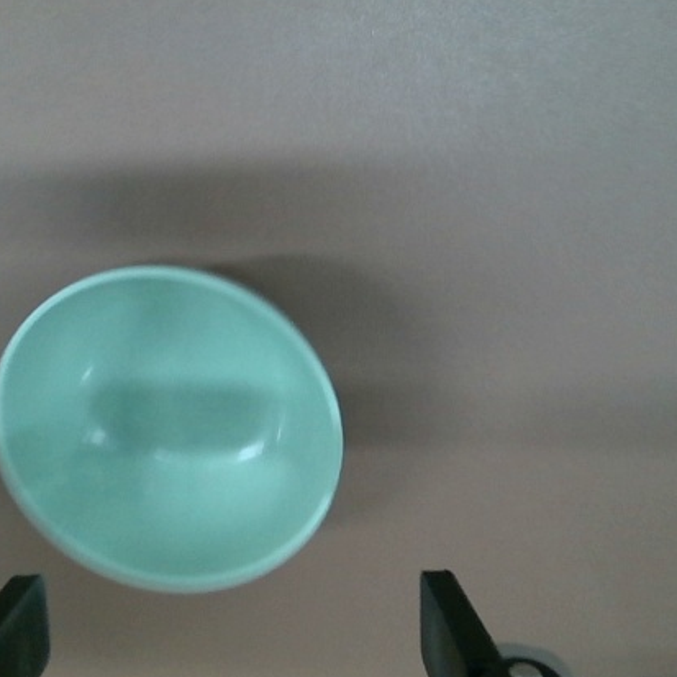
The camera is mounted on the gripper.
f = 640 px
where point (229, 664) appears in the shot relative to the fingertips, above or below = below
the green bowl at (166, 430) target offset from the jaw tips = 4 centimetres left, 1 centimetre up, 13 centimetres forward
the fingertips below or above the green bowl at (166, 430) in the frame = below
